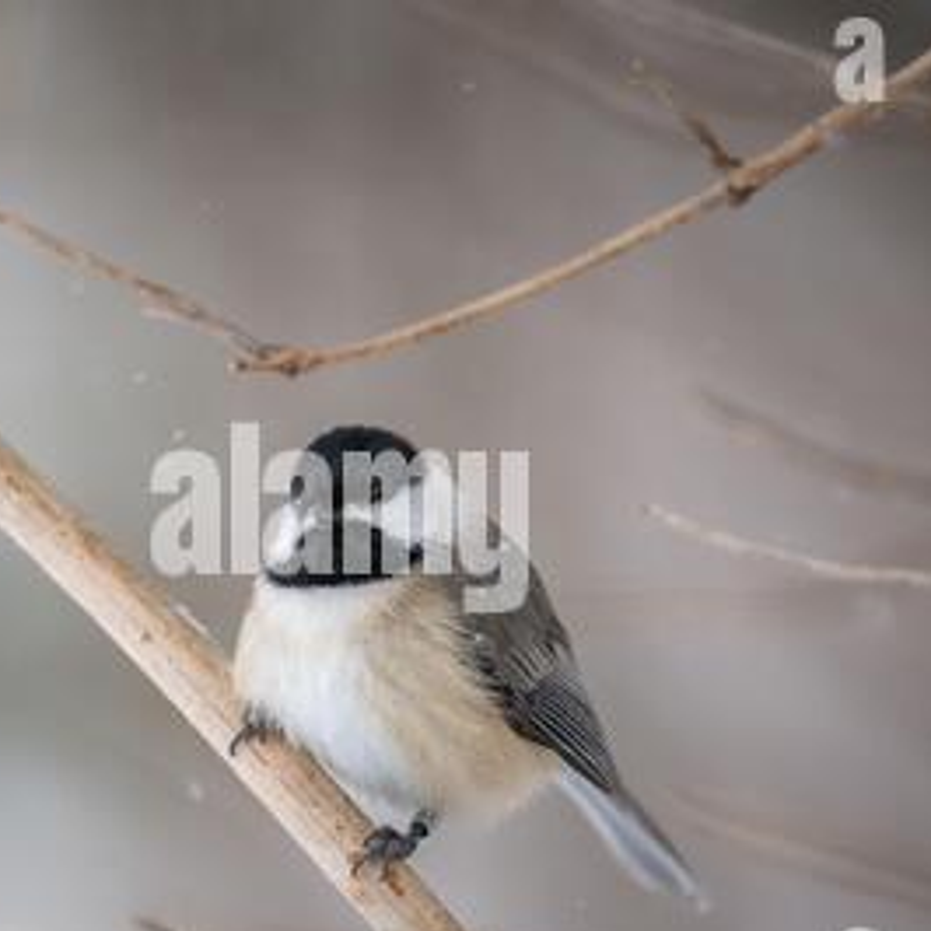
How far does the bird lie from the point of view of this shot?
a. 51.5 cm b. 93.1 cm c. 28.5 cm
a

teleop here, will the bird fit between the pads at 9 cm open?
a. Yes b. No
a

